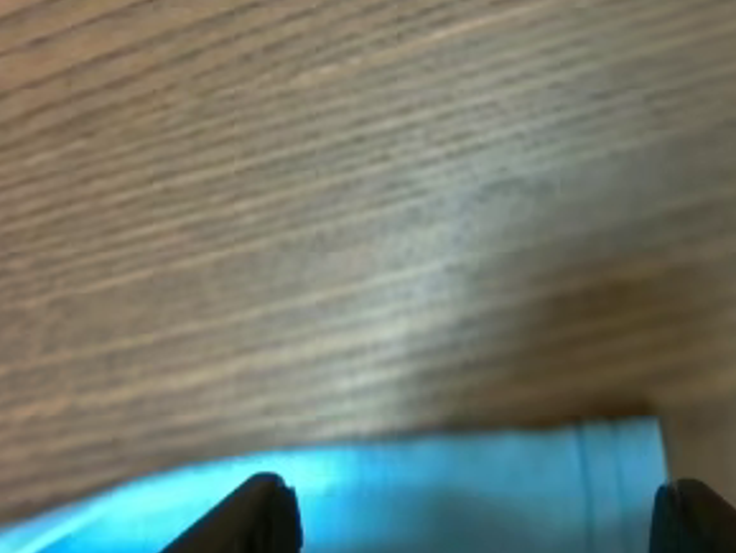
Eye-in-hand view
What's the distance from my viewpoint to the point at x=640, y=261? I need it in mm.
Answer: 158
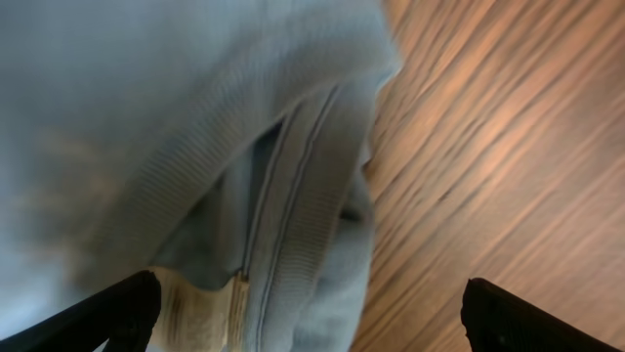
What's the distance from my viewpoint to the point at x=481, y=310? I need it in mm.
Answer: 85
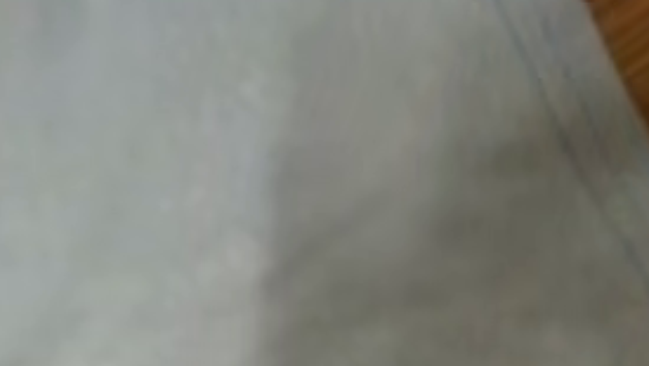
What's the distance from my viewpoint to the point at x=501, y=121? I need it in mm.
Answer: 172
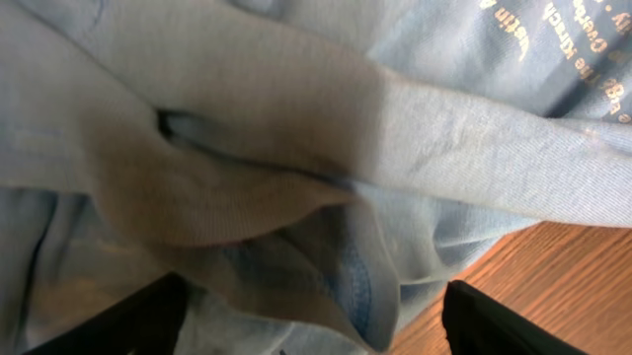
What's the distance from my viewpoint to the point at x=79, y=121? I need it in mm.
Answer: 93
